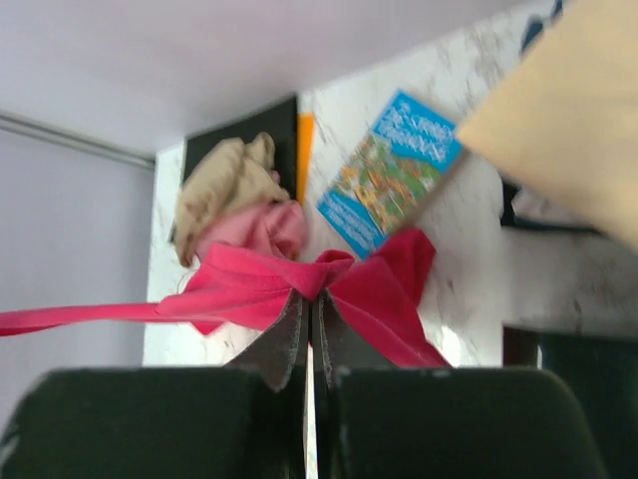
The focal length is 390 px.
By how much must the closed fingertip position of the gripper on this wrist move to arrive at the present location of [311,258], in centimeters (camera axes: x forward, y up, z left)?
(44.8, -0.7, 0.7)

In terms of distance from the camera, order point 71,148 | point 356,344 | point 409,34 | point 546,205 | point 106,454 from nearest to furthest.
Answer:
point 106,454 < point 356,344 < point 546,205 < point 409,34 < point 71,148

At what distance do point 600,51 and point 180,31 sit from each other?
0.460 meters

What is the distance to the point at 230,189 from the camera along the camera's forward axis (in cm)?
61.1

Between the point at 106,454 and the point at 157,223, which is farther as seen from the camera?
the point at 157,223

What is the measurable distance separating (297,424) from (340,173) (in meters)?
0.520

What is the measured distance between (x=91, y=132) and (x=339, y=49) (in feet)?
1.891

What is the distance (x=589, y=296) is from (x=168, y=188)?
2.637 feet

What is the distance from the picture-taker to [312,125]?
24.74 inches

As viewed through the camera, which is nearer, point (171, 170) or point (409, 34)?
point (409, 34)

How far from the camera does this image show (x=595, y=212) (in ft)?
0.896

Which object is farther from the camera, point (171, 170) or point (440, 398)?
point (171, 170)

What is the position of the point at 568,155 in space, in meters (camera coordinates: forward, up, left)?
(0.283, 0.062, -0.184)

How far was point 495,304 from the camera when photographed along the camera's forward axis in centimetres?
42.7

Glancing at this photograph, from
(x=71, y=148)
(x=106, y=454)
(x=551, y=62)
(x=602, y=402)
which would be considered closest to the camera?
(x=106, y=454)

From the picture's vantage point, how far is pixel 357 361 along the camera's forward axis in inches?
3.15

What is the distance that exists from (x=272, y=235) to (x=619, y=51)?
1.442 feet

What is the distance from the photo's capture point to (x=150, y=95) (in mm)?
661

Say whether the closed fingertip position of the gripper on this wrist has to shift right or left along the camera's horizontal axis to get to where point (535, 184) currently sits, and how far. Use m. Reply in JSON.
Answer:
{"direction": "right", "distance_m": 0.172}

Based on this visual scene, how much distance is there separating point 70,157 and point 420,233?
2.514 ft

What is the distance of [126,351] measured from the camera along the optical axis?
89.3 centimetres

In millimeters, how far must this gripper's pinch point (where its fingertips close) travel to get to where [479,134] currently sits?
251

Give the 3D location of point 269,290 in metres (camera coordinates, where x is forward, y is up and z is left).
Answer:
(0.156, -0.020, 0.019)

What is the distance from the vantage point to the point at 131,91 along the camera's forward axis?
650 mm

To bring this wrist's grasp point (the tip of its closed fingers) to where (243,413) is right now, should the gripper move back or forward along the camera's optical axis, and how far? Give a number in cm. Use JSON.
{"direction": "back", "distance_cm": 11.6}

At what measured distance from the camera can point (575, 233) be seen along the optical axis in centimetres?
38.7

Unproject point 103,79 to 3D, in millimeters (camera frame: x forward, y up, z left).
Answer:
(613, 256, 340)
